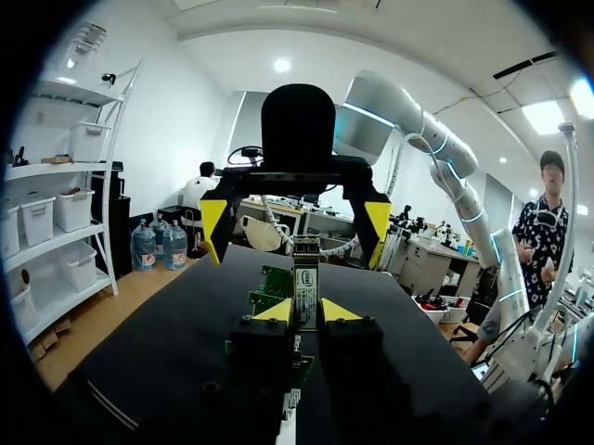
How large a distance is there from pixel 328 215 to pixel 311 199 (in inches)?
19.47

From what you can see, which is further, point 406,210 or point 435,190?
point 435,190

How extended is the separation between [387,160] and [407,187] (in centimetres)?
57.4

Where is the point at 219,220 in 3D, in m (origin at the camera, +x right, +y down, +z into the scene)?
(-0.055, -0.004, 0.117)

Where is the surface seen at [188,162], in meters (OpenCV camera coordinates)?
(-1.734, -0.949, 2.409)

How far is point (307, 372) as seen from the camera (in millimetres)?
120

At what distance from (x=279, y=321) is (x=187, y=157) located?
119.59 inches

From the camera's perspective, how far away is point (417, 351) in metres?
0.301

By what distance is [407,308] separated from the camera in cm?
49.2

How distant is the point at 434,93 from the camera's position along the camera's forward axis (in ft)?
5.185

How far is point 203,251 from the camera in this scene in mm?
2158

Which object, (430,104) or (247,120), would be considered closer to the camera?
(430,104)

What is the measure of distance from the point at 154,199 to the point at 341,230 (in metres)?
2.625

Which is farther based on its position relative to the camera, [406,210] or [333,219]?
[333,219]

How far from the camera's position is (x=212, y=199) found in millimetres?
128

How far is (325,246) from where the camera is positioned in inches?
112.98

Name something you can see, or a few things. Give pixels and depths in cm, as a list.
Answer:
- small silver optical module [305,281]: 10.6 cm

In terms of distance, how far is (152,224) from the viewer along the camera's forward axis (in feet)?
5.320
